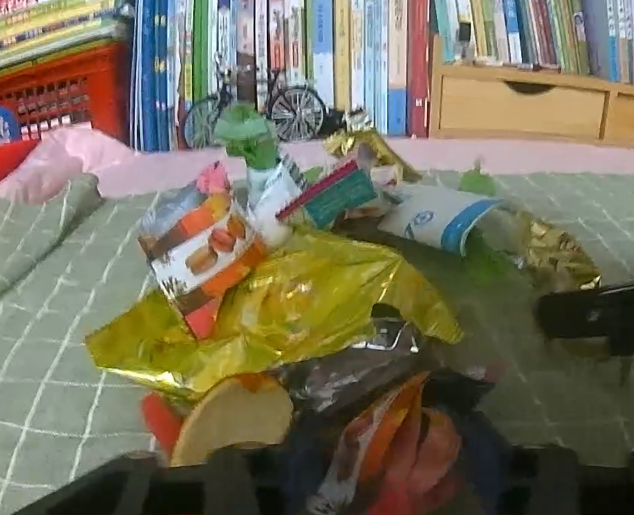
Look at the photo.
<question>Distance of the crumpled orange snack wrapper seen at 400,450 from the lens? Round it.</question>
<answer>Approx. 14 cm</answer>
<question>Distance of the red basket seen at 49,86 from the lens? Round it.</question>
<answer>Approx. 52 cm</answer>
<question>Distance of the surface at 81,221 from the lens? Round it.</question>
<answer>Approx. 38 cm</answer>
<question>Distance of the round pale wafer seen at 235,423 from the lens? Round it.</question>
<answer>Approx. 14 cm</answer>
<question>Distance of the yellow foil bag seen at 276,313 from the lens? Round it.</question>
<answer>Approx. 20 cm</answer>
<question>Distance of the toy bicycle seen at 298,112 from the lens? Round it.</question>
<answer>Approx. 60 cm</answer>
